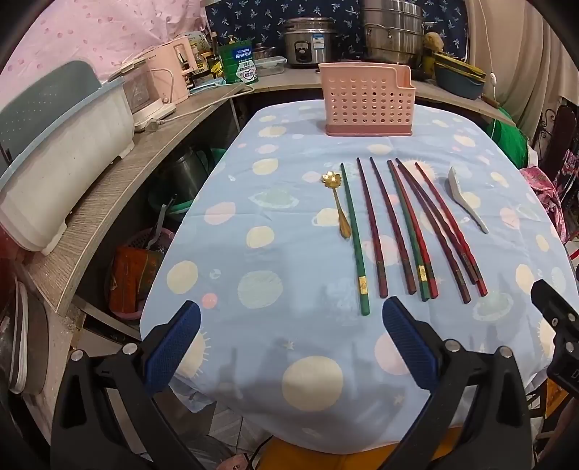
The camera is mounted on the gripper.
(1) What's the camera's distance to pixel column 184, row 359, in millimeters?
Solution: Somewhere near 182 mm.
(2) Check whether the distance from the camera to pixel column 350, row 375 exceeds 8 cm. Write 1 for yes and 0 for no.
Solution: 1
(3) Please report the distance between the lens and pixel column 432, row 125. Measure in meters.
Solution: Pixel column 432, row 125 sits about 0.408 m away.
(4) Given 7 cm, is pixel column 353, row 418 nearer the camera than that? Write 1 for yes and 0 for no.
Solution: 0
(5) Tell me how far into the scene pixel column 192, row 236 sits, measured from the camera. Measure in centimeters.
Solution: It's about 28.7 cm away.
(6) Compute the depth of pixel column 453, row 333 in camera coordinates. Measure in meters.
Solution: Pixel column 453, row 333 sits about 0.158 m away.
